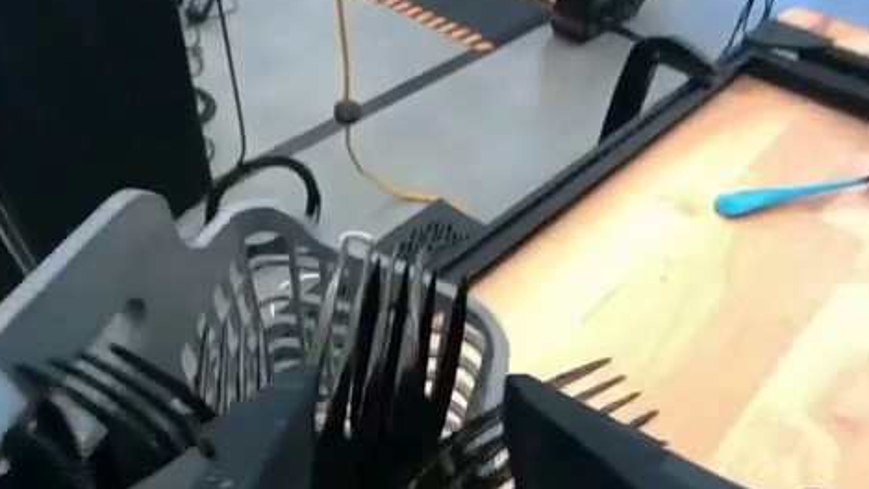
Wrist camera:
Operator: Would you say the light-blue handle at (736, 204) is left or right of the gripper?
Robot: right
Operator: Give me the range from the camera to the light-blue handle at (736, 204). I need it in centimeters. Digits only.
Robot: 42.2
